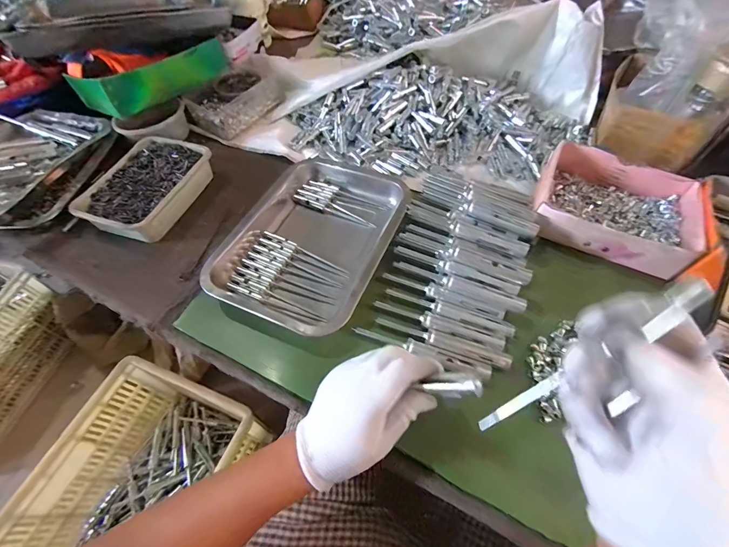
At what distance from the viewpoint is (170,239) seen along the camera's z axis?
0.487m

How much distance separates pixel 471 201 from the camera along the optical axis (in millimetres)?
431

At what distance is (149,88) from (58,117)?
16.8 cm

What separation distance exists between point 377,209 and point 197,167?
27.6cm

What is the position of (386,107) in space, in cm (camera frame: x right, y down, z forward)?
(3.7, -27.1, 55.8)

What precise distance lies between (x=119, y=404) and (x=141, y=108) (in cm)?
57.9

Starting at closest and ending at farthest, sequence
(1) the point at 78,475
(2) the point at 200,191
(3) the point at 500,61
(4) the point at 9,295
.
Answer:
1. (2) the point at 200,191
2. (3) the point at 500,61
3. (1) the point at 78,475
4. (4) the point at 9,295

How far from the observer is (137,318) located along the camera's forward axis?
420mm

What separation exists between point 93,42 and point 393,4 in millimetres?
567

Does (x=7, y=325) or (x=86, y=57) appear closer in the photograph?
(x=86, y=57)

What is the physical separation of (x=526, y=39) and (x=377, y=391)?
1.992 feet

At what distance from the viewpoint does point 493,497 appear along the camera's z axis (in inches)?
11.71

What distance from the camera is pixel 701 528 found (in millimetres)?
159

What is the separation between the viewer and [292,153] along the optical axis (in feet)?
1.852

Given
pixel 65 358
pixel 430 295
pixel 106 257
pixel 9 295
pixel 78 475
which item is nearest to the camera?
pixel 430 295

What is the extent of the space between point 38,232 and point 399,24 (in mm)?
728

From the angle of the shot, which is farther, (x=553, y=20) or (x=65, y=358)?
(x=65, y=358)

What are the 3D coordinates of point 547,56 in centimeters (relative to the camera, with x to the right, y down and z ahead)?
(30.6, -36.2, 57.2)

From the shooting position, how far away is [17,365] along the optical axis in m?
0.845

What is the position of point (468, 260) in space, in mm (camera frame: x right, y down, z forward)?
(118, -15, 390)

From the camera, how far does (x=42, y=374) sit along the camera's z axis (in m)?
0.890

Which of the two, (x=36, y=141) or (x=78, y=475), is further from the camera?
(x=78, y=475)

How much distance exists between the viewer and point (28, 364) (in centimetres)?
86.6
